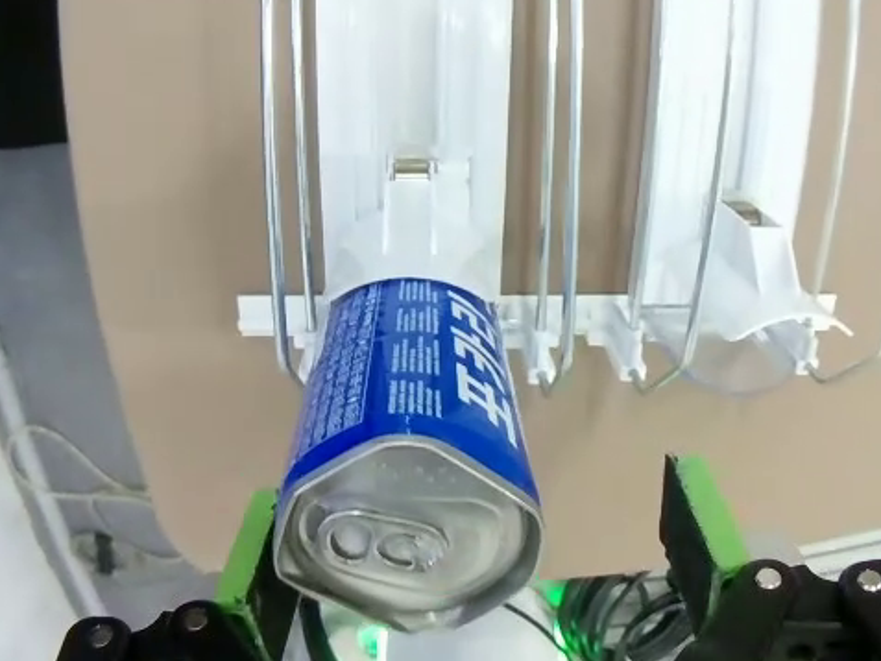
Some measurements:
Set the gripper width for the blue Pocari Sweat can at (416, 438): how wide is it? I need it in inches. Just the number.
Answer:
1.9
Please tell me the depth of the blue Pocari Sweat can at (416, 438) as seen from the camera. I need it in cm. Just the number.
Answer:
11.5
